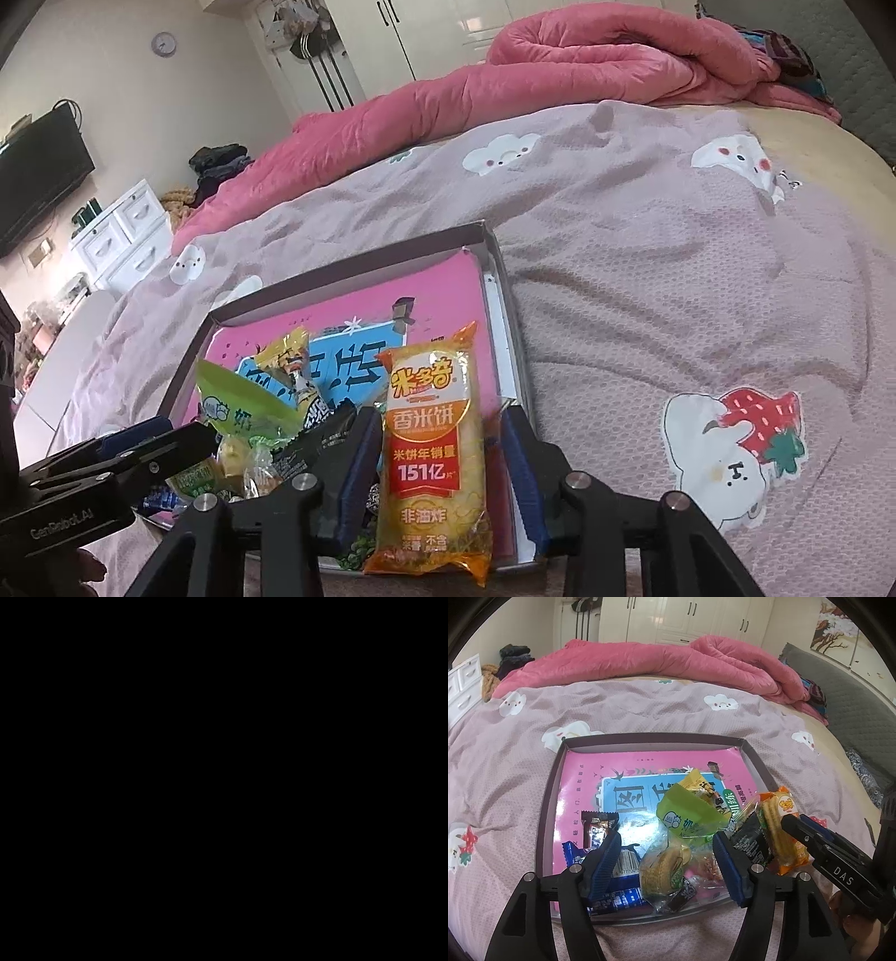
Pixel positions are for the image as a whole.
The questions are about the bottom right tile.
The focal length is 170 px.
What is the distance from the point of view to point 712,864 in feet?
0.454

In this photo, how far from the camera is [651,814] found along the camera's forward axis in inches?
7.63

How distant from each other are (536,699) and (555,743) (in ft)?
0.679

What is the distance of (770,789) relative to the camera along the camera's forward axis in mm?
232

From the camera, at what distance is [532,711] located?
276mm

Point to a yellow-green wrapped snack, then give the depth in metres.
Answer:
(664, 865), 0.107 metres

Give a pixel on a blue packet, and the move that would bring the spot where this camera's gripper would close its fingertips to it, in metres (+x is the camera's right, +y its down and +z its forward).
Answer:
(616,899), offset (-0.039, 0.049, -0.024)

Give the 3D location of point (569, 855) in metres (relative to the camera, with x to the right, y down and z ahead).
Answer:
(-0.082, 0.055, 0.119)

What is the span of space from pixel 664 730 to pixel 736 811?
18.1cm

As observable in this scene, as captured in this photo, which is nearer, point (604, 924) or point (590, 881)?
point (590, 881)

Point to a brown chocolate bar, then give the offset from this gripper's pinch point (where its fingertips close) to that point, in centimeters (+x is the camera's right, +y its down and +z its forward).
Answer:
[597, 829], offset (-6.7, 0.5, 2.3)

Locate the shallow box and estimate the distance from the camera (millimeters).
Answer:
(750,759), 271 millimeters

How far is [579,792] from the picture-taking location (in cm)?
19.3

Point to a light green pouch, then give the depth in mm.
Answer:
[686,815], 149 mm

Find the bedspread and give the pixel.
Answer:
(518,771)

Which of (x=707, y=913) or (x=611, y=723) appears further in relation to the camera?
(x=611, y=723)

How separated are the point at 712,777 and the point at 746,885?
0.633 feet

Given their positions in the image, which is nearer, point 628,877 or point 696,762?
point 628,877

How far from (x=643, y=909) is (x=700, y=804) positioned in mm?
103

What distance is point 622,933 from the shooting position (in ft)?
0.364

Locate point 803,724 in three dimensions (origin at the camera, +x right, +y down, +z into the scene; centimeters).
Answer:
(44.8, -21.4, 41.7)

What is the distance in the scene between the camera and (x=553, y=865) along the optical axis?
134mm

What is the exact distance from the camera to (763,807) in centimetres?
18.0
